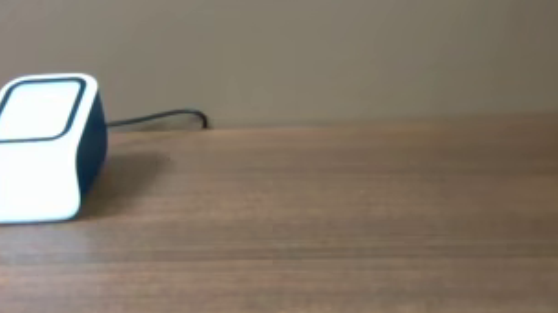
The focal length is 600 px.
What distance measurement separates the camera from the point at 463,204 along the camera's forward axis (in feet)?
1.539

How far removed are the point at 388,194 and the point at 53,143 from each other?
27.3 cm

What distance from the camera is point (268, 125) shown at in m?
0.642

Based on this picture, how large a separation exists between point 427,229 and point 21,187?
0.319 metres

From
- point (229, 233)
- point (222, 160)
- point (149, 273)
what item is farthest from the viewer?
point (222, 160)

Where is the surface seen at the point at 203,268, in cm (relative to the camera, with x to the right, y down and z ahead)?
(-5.2, 7.8, 42.7)

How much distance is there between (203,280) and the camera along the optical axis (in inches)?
16.29

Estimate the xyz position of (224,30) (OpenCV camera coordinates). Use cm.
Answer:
(-5.4, -12.6, 59.6)

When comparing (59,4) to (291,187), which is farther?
(59,4)

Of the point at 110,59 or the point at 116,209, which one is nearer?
the point at 116,209

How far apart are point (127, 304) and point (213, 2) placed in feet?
1.021

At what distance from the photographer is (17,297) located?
1.362 feet

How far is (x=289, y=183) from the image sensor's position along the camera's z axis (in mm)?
521

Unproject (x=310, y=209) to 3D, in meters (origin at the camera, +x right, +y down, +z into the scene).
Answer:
(0.026, 0.043, 0.481)

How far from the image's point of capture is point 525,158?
52.5cm

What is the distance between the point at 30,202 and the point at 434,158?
34.7 cm

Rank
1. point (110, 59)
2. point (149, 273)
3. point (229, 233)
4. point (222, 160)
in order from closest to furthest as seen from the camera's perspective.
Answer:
point (149, 273), point (229, 233), point (222, 160), point (110, 59)

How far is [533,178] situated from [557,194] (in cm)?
3.1

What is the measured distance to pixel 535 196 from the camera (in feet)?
1.535

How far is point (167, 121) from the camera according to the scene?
64.8 cm

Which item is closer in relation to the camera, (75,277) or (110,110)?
(75,277)

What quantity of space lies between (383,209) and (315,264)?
0.283ft

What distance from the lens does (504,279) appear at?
38.3 centimetres
